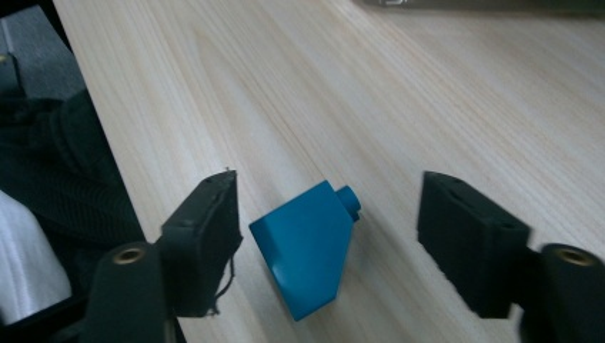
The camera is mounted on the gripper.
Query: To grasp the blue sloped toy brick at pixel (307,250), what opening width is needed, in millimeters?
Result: Around 27 millimeters, I'd say.
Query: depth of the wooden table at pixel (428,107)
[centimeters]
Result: 13.8 centimeters or so.
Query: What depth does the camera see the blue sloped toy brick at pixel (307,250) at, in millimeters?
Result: Depth: 92 millimeters.
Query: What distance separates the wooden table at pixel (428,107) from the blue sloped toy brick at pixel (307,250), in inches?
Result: The distance is about 3.5 inches.
